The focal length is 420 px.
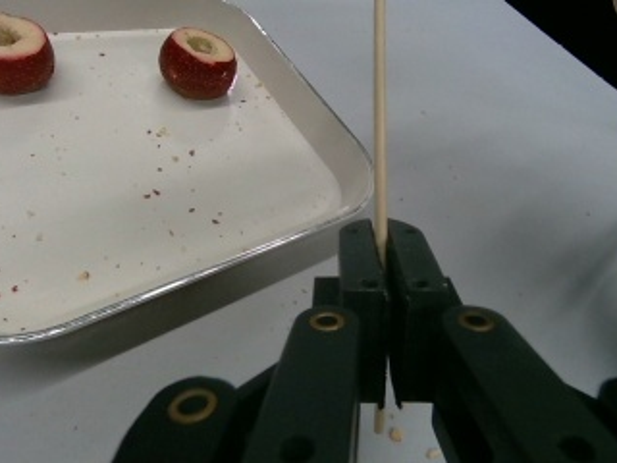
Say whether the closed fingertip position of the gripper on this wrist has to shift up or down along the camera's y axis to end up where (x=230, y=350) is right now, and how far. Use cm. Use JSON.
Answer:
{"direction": "down", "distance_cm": 2.9}

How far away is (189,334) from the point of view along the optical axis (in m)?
0.13

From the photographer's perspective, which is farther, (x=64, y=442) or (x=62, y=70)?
(x=62, y=70)

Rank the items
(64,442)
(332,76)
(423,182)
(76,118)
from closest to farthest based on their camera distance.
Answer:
(64,442) → (76,118) → (423,182) → (332,76)

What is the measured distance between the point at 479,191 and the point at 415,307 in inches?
6.39

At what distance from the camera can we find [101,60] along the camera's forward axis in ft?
0.61

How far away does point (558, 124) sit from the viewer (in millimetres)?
286

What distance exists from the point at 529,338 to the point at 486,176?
95 millimetres

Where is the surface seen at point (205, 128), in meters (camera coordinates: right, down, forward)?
(-0.043, -0.044, 0.180)

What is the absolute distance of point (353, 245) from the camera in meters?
0.09

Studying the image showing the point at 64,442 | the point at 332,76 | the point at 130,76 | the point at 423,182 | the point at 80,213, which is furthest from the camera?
the point at 332,76

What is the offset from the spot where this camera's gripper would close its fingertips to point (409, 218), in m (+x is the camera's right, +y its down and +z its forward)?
(0.030, -0.013, 0.075)

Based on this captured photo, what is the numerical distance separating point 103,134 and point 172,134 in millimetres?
25

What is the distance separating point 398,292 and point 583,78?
38.5cm

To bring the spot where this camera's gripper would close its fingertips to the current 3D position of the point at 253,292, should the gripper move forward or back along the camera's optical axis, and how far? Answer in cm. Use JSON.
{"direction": "forward", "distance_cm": 3.2}

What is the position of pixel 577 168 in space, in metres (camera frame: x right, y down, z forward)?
(0.173, -0.040, 0.258)

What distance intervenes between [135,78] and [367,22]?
17.7cm

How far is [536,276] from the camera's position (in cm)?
18.9

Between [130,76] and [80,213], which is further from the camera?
[130,76]

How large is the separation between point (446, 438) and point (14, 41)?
0.19 metres

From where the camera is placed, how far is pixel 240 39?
0.711 feet

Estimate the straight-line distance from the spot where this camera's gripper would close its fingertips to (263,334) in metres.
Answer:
0.05

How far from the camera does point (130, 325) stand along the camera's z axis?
128 mm

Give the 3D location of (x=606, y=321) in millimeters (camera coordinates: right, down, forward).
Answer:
(138, 42, 185)

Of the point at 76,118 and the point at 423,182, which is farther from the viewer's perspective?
the point at 423,182

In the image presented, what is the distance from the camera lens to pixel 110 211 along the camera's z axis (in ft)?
0.47

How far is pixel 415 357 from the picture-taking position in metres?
0.07
